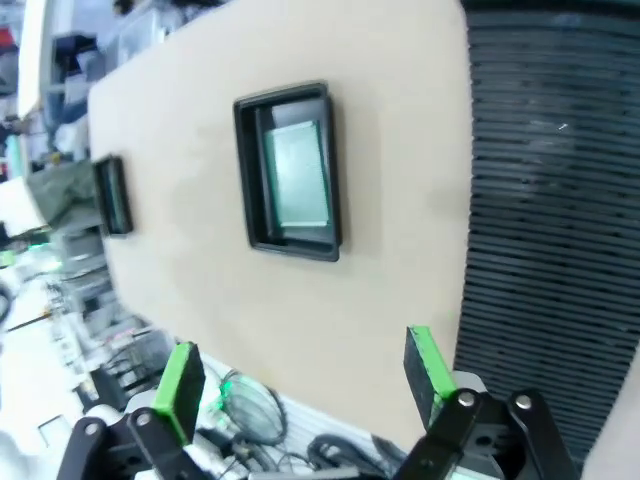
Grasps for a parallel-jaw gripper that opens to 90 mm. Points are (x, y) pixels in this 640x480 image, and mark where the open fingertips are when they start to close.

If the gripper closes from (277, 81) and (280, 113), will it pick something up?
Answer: Yes

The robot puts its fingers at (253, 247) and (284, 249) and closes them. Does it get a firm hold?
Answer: No

